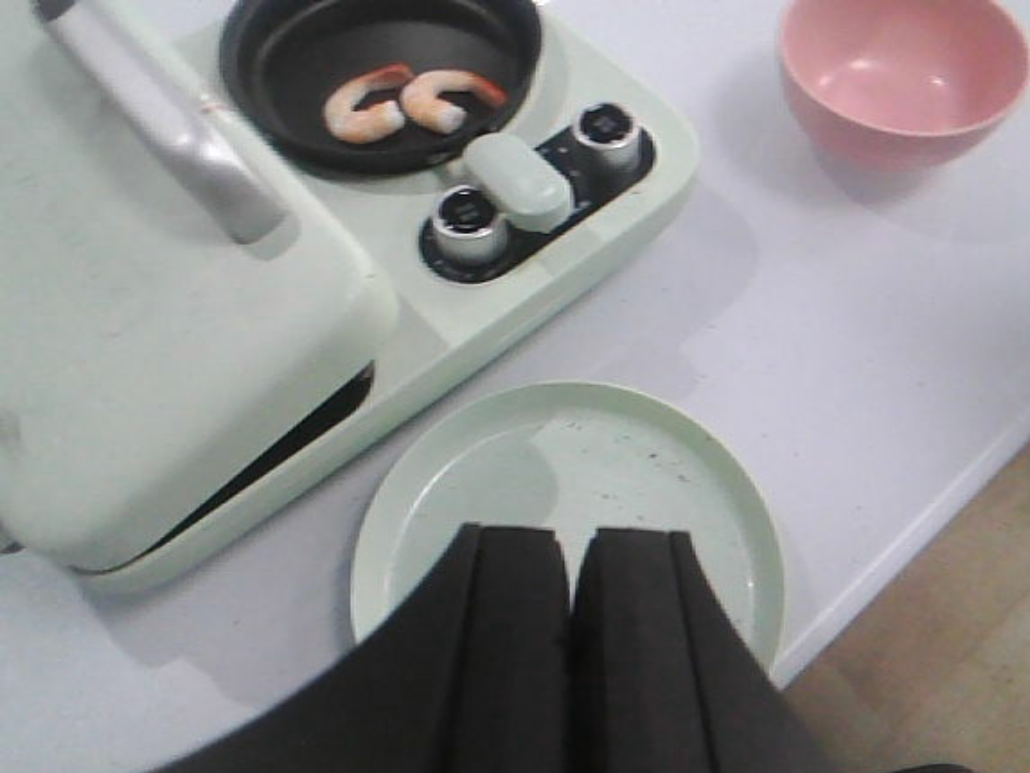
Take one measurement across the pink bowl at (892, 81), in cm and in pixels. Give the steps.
Physical size ≈ 12.9 cm
Edge pixels: (784, 84), (1027, 84)
Size in pixels = 1027 − 784 = 243 px
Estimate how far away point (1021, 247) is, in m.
0.485
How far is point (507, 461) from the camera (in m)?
0.419
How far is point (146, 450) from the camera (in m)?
0.312
